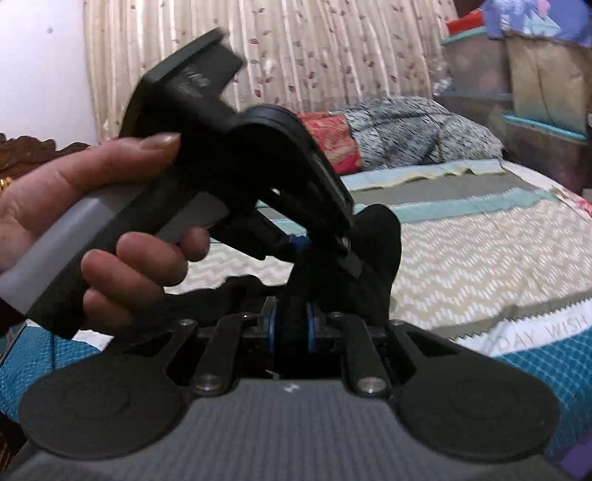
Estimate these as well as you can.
Question: distance from the spot at pixel (x=422, y=229) to the spot at pixel (x=437, y=191)? I need it in m.
Answer: 0.196 meters

Question: The spot at pixel (x=437, y=191) nearer to the lens than the spot at pixel (x=263, y=86)? (Y/N)
Answer: Y

Question: how far is the spot at pixel (x=284, y=134) from the spot at pixel (x=115, y=112) in real life
I need it in m.
Answer: 1.595 meters

Question: Roughly how much farther back than the spot at pixel (x=409, y=259) is the spot at pixel (x=348, y=22)? I need it in m.
Answer: 0.698 meters

Question: Taking depth into account, what's the distance between the spot at pixel (x=409, y=259) and the spot at pixel (x=263, y=86)? I need it in m.
Answer: 1.217 meters

